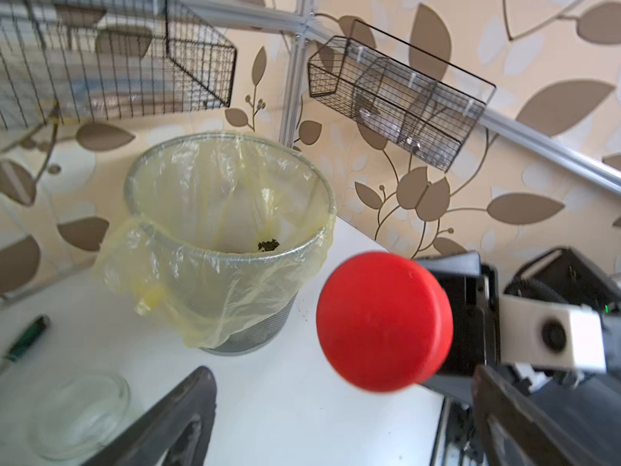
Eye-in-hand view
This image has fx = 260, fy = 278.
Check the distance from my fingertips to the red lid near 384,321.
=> 0.038 meters
